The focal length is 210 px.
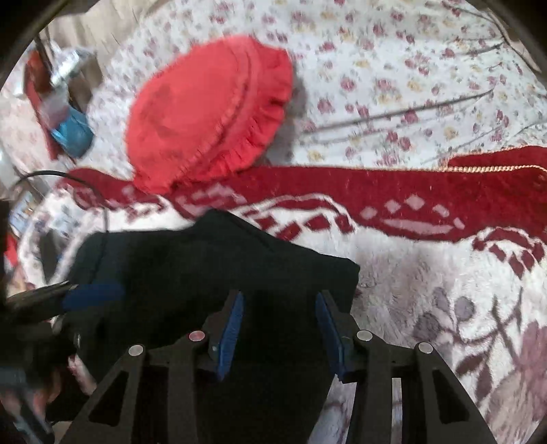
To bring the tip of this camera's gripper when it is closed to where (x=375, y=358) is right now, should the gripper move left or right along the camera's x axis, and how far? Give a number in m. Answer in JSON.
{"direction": "right", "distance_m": 0.035}

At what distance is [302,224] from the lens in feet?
0.688

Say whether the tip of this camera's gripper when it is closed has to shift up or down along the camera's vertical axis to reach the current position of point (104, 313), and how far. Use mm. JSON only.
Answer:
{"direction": "down", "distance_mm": 21}

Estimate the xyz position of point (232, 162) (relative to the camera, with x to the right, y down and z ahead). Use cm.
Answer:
(-6.8, -12.7, 31.6)

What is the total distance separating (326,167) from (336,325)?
0.250 meters

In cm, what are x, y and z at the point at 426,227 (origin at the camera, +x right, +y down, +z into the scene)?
(15.1, -1.5, 17.1)

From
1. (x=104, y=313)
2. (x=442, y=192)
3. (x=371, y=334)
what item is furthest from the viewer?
(x=442, y=192)

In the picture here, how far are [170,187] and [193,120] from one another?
0.124m

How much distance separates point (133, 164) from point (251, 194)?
0.331 metres

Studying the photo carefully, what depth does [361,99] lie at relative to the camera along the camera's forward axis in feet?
0.905

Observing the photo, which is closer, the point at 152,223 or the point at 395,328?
the point at 395,328

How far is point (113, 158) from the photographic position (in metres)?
0.535

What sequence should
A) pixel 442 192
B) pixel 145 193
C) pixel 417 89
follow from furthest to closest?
pixel 145 193 → pixel 417 89 → pixel 442 192

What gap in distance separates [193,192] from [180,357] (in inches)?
11.36

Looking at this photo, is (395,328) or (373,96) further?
(373,96)

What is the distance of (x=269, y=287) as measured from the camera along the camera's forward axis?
0.134m

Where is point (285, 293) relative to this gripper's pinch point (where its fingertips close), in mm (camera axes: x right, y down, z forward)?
(5, -4, 1)

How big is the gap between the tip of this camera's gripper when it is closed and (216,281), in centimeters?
4.6

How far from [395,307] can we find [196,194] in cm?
29.4

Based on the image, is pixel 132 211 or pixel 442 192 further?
pixel 132 211

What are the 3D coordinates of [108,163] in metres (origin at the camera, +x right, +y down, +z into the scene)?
(-0.571, -0.272, 0.522)

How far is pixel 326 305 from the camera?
10.1 centimetres

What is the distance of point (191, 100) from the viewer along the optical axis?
0.274m

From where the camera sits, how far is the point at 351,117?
295 mm

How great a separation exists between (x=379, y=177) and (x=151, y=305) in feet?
0.960

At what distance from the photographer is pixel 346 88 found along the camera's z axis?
277 mm

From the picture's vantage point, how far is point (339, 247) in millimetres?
187
